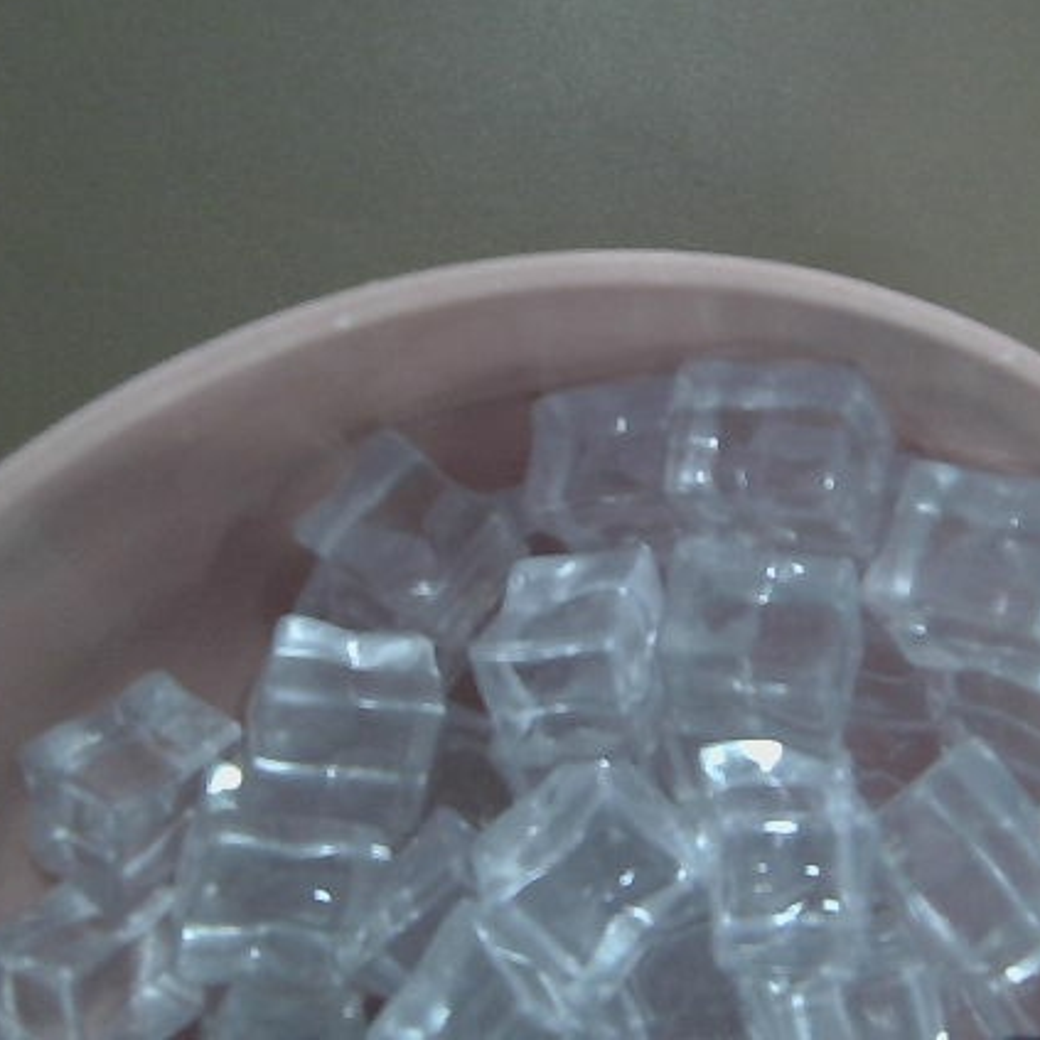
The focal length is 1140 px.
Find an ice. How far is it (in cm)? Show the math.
Pixel: (161, 731)
Endpoints: (54, 873), (182, 689)
Span in pixels = sqrt((182 - 54)^2 + (873 - 689)^2) = 224 px
Actual span ≈ 2.9 cm
Depth = focal length * actual span / span in pixels = 1140 * 2.9 / 224 = 14.8 cm
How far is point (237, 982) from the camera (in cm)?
14.9
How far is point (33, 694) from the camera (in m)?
0.146
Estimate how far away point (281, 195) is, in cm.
20.6
